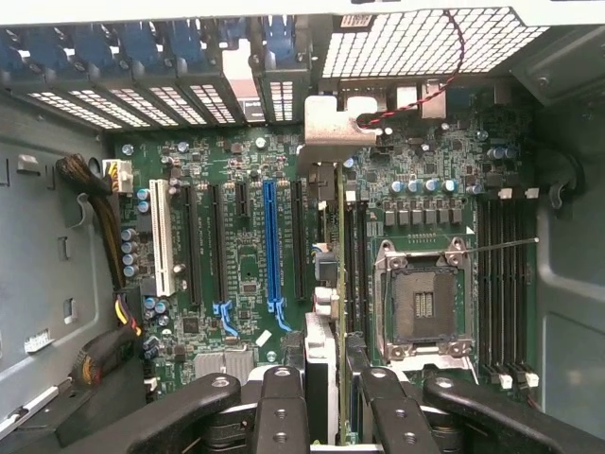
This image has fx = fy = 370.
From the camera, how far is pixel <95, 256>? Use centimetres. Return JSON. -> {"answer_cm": 25.9}
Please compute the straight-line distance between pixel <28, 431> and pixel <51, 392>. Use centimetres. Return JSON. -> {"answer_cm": 2.9}
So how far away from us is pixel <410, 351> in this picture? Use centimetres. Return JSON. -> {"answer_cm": 28.9}
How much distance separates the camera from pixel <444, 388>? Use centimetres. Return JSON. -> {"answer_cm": 9.7}
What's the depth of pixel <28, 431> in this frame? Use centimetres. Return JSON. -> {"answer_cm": 17.4}
